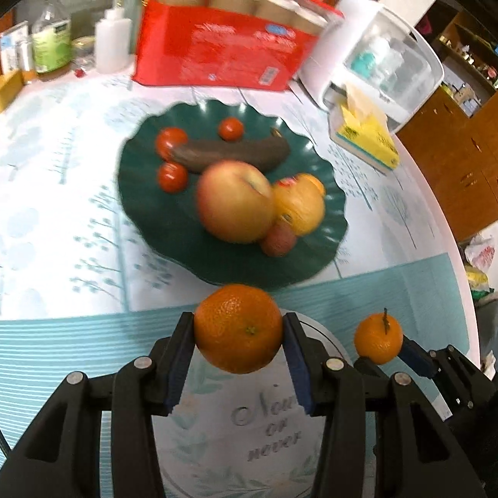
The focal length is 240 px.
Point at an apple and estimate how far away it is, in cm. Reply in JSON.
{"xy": [235, 206], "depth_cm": 15.5}
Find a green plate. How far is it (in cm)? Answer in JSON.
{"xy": [167, 222], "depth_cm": 18.6}
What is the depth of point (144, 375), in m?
0.07
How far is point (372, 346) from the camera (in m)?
0.14
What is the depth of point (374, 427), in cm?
17.0
